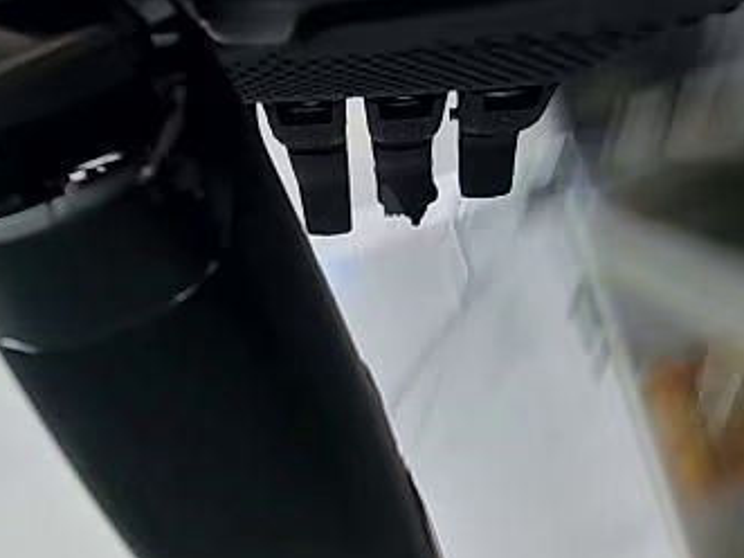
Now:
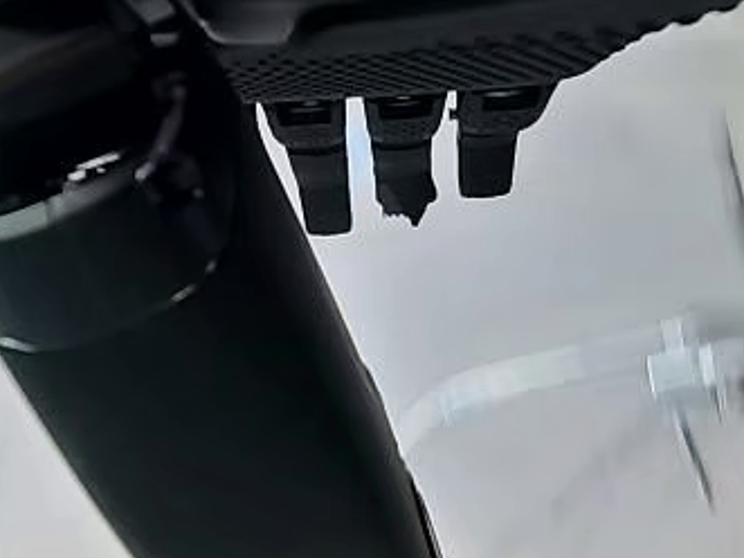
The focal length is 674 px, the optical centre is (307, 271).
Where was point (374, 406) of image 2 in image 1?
on the gripper
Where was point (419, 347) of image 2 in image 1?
hidden
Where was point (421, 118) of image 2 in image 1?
on the gripper
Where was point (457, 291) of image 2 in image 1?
hidden
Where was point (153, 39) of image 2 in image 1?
on the gripper
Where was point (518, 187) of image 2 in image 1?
hidden
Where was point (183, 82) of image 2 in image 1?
on the gripper
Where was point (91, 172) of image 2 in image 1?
on the gripper
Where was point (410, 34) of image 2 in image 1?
on the gripper
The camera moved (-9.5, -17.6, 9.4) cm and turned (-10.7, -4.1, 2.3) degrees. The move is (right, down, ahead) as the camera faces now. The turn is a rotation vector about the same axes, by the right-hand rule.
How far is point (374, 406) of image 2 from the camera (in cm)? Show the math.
In image 1: it moves with the camera, so can't triangulate
Depth by eye ≈ 7.5 cm
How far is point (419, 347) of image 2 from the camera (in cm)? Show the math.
In image 1: hidden, so can't triangulate
Depth by eye ≈ 53.1 cm
